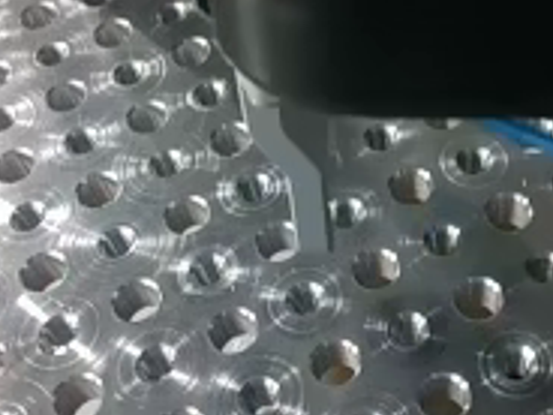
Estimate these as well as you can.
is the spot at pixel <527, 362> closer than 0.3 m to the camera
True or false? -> true
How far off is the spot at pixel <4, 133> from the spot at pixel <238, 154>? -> 0.052 m
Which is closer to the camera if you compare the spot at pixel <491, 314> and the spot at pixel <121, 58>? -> the spot at pixel <491, 314>
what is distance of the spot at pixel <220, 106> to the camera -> 0.200 m
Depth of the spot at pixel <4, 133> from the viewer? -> 0.205 m
